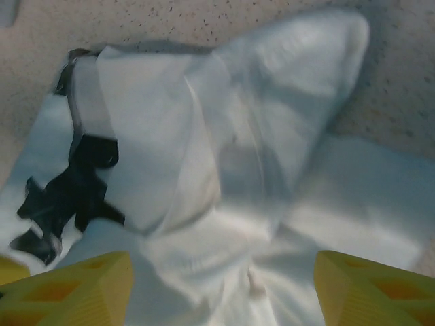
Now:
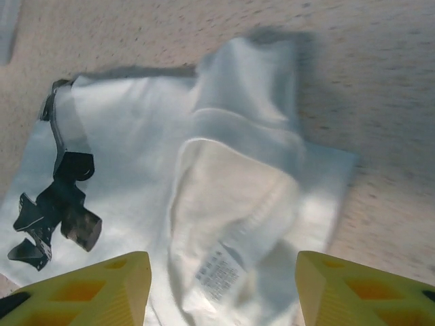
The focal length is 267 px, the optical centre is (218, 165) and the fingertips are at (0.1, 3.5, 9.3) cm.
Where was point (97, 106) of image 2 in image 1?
[126, 84]
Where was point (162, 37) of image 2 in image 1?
[203, 9]
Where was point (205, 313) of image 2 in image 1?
out of view
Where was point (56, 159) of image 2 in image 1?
[72, 142]
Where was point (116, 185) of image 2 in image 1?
[146, 178]
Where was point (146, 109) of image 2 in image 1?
[185, 92]
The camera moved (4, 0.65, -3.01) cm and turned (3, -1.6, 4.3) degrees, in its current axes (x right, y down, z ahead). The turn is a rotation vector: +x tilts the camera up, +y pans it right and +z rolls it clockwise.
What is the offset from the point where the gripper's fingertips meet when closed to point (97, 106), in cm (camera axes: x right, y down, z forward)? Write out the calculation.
In image 1: (126, 84)
Lens distortion: small
Corrected for the turn = (126, 84) rotated by (-3, 1.6, -4.3) degrees = (130, 106)
Disparity in x = 130 − 97 = 33 px
Pixels from centre = 130 − 218 = -88 px
Depth = (focal length × move right − pixels from centre × move ahead) / disparity = (267 × 4 − (-88) × (-3.01)) / 33 = (1068 − 264.88) / 33 = 803.12 / 33 = 24.3 cm
Right of the camera ≈ -11.2 cm
Down from the camera ≈ -5.5 cm
Offset = (right, down, depth) − fingertips = (-11.2, -5.5, 24.3) − (0.1, 3.5, 9.3) = (-11.3, -9.0, 15.0) cm
Would closing now pinch that exact spot? no
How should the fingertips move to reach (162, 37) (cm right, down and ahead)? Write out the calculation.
In image 1: (203, 9)
Lens distortion: small
Corrected for the turn = (203, 9) rotated by (-3, 1.6, -4.3) degrees = (200, 29)
Disparity in x = 200 − 162 = 38 px
Pixels from centre = 200 − 218 = -18 px
Depth = (focal length × move right − pixels from centre × move ahead) / disparity = (267 × 4 − (-18) × (-3.01)) / 38 = (1068 − 54.18) / 38 = 1013.82 / 38 = 26.7 cm
Right of the camera ≈ -5.7 cm
Down from the camera ≈ -13.0 cm
Offset = (right, down, depth) − fingertips = (-5.7, -13.0, 26.7) − (0.1, 3.5, 9.3) = (-5.8, -16.5, 17.4) cm
Would closing now pinch that exact spot? no
